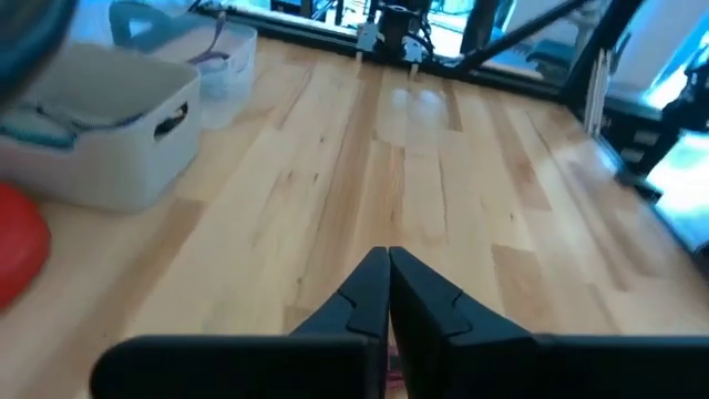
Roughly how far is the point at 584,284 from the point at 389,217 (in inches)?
7.49

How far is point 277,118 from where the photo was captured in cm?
45.5

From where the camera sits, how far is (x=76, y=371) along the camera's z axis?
0.203 metres

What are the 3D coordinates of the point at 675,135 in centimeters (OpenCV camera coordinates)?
(61.3, -12.9, 68.4)

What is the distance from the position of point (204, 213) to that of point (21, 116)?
171mm

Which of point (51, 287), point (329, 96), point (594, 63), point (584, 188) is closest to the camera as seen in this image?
point (51, 287)

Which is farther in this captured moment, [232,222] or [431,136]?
[431,136]

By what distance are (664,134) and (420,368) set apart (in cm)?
85.9

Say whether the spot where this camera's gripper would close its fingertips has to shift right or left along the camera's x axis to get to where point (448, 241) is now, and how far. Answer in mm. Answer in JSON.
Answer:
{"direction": "right", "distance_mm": 76}

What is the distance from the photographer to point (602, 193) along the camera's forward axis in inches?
18.11

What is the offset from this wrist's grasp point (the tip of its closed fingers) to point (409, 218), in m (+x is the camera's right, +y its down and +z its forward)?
(0.042, -0.003, 0.245)

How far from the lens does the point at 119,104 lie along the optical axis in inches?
14.55

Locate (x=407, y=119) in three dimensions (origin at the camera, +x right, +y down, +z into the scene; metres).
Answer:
(0.072, -0.120, 0.517)

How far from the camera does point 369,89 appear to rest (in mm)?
577

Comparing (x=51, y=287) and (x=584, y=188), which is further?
(x=584, y=188)

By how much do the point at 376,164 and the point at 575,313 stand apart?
24.2cm

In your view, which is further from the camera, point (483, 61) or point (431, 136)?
point (483, 61)

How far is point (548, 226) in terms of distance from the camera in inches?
15.19

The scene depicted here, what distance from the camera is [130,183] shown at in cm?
27.6

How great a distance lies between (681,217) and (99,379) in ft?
1.952

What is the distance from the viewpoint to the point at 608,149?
57.1cm

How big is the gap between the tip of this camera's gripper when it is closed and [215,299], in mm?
187

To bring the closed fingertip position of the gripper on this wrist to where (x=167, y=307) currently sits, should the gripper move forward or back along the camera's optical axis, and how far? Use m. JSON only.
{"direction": "forward", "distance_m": 0.132}

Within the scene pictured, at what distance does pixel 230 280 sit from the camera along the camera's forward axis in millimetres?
266

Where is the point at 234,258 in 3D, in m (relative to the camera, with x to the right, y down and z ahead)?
(-0.096, 0.044, 0.281)

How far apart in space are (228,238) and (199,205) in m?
0.048

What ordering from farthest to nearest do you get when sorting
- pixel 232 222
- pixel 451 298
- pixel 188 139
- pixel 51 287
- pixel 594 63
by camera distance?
pixel 594 63 → pixel 188 139 → pixel 232 222 → pixel 51 287 → pixel 451 298
